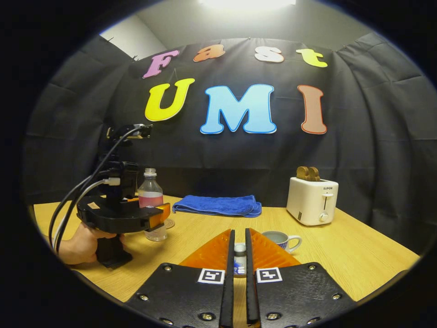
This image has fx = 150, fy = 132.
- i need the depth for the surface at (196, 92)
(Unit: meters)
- 0.699 meters
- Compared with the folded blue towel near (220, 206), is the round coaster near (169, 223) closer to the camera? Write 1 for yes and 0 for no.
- 1
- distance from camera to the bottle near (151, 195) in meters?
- 0.281 meters
